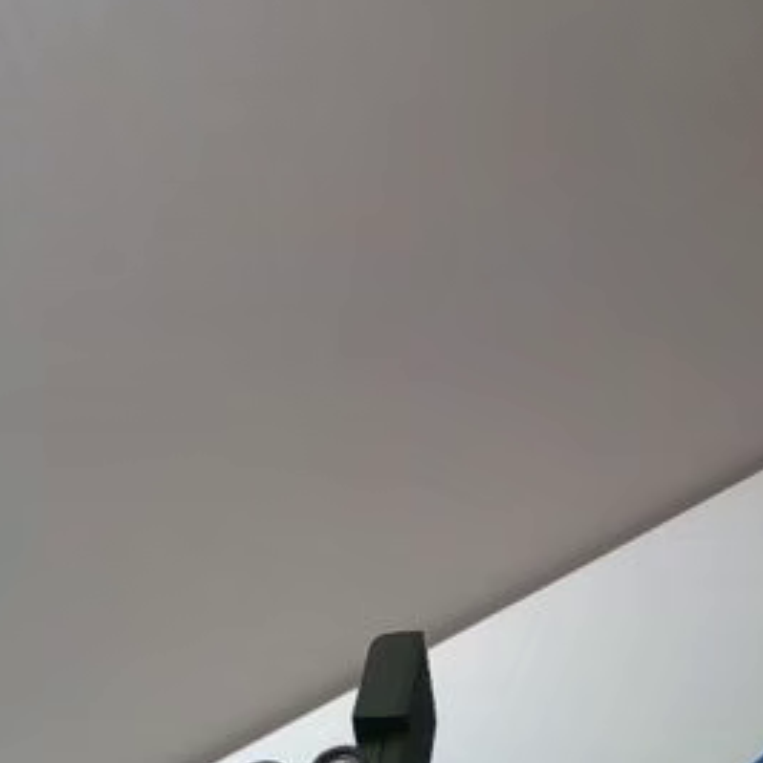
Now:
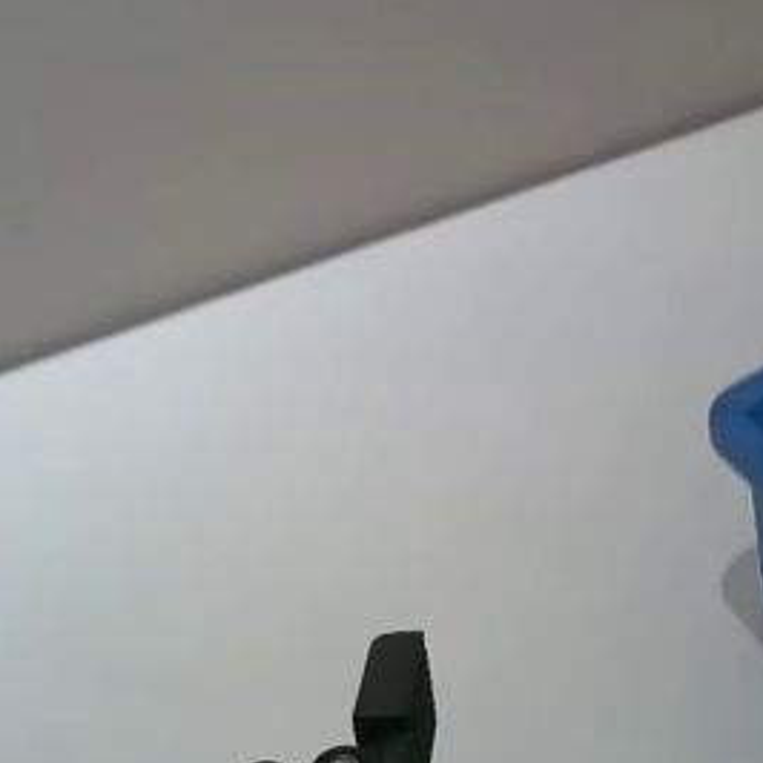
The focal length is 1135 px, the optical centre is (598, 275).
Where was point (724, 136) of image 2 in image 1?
[696, 519]
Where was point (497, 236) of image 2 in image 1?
[492, 653]
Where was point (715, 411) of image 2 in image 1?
out of view
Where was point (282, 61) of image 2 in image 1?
[278, 519]
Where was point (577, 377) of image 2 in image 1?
out of view
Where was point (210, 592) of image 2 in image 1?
out of view
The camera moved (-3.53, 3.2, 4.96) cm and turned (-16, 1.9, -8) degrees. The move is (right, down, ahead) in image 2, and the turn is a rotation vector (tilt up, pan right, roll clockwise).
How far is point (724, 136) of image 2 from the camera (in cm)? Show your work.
Same point in image 1: (696, 519)
Lens distortion: small
With the camera's turn undone = (696, 519) rotated by (16, -1.9, 8) degrees = (644, 207)
Shift in x = 644 - 724 = -80 px
Pixels from centre = 644 - 598 = 46 px
Depth = (focal length * move right - pixels from centre * move ahead) / shift = (1135 * (-3.53) - 46 * 4.96) / (-80) = (-4006.55 - 228.16) / (-80) = -4234.71 / (-80) = 52.9 cm
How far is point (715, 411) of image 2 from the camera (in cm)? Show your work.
Same point in image 1: out of view, so can't triangulate
Depth by eye: about 27.8 cm
